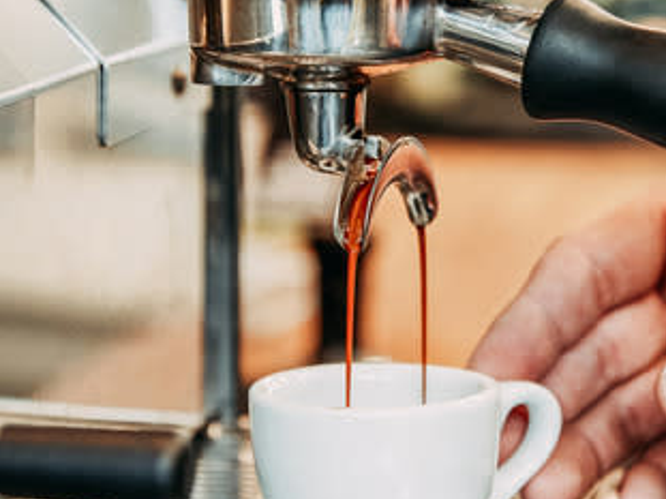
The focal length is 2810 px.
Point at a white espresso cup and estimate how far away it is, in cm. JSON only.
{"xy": [390, 470], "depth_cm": 65.6}
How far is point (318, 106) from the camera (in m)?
0.65
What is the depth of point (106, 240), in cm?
75.7
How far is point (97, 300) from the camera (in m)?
0.76
